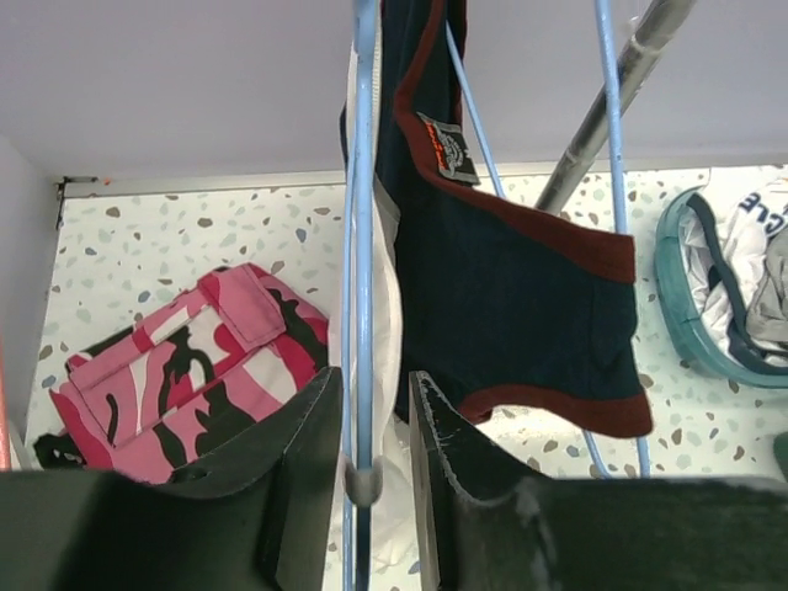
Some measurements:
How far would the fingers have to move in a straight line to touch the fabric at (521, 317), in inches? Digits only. 4.4
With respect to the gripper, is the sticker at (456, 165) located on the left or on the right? right
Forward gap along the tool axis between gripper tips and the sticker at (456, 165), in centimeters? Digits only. 15.9
